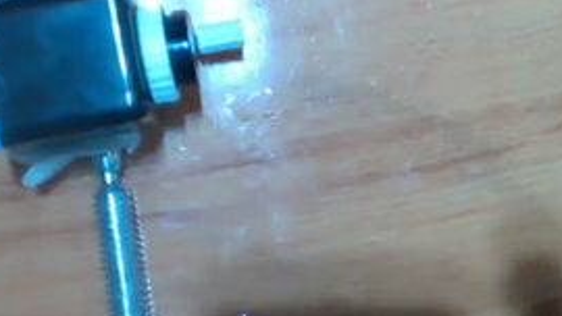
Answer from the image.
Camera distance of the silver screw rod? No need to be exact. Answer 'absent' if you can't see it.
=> 0.36 meters.
